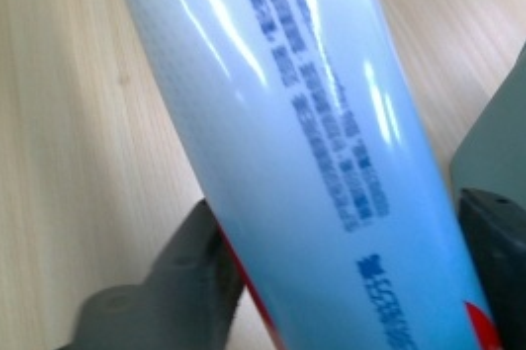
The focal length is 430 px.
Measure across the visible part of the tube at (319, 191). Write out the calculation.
Physical span ≈ 3.7 cm
Endpoints: (223, 226), (429, 152)
Apparent span = sqrt((429 - 223)^2 + (226 - 152)^2) = 219 px
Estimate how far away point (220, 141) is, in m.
0.068
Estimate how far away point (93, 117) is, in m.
0.183
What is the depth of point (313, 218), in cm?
6.7
